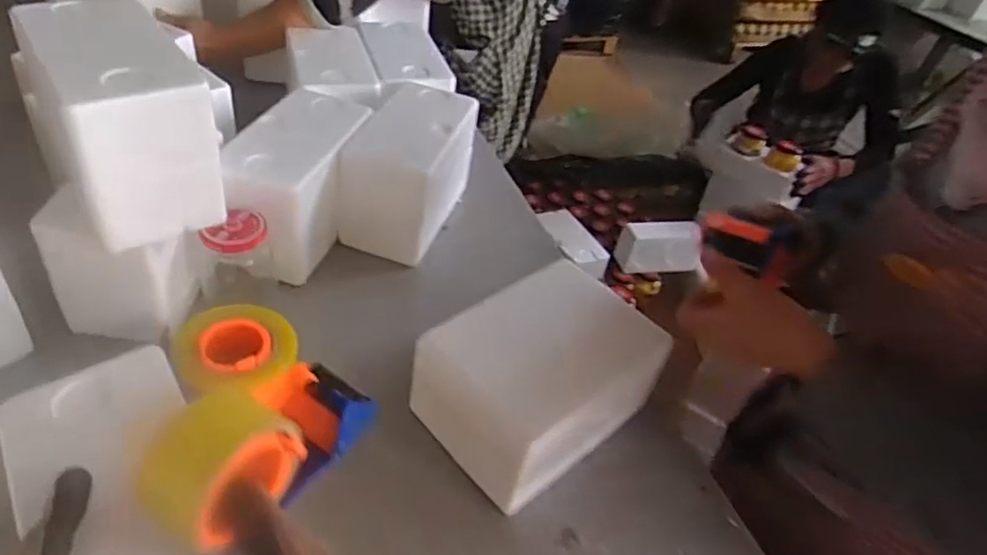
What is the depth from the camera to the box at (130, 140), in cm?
61.9
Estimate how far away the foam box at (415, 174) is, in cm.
88.1
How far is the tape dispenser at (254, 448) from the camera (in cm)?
41.2
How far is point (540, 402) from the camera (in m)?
0.579
